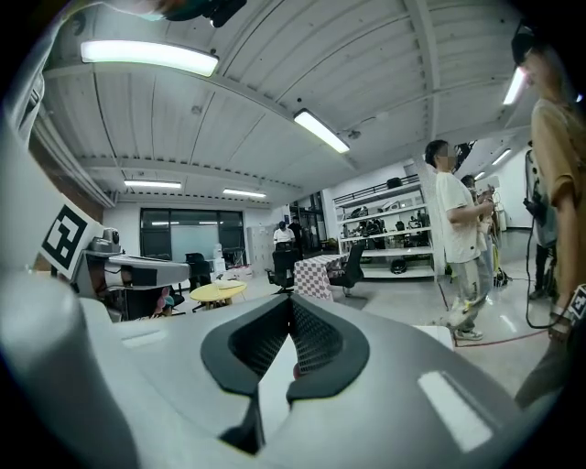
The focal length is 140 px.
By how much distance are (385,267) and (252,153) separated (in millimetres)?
3863

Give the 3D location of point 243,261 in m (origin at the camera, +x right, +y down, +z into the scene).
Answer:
(-1.913, 1.240, 5.076)

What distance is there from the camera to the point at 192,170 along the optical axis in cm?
238.5

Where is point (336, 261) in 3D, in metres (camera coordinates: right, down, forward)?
(0.710, 0.525, 2.163)

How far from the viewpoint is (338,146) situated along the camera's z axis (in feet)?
6.557

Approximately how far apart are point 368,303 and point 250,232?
415.6cm

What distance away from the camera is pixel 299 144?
241.6 centimetres

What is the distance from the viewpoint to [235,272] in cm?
412.0

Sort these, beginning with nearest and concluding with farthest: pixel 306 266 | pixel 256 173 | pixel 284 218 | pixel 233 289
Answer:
pixel 233 289 < pixel 306 266 < pixel 256 173 < pixel 284 218

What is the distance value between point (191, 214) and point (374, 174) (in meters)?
9.051

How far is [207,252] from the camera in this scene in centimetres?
433.3

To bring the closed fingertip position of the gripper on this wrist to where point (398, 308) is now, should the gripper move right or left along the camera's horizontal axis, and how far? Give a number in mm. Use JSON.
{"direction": "right", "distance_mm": 1491}

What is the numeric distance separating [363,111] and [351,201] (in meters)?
1.874

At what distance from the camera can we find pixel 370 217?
8.971 ft

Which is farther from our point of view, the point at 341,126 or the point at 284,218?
the point at 284,218

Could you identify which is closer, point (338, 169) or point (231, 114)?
point (231, 114)

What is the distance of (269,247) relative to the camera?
511.9cm

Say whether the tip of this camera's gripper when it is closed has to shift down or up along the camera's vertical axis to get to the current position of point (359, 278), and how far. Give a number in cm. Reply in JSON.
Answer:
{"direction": "down", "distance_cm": 69.2}

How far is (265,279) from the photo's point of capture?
4.105m

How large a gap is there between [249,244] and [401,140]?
5.366 m

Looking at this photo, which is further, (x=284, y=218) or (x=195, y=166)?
(x=284, y=218)

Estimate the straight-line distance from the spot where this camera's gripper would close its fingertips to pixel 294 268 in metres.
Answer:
2.430

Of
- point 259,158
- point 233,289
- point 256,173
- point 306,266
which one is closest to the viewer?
point 233,289

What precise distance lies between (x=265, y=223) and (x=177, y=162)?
151.61 inches

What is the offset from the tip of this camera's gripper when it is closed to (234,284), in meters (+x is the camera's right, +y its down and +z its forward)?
(-0.643, 0.565, 1.319)

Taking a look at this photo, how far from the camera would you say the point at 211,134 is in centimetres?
175.7

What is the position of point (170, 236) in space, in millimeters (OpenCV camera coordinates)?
(-3924, 242, 3600)
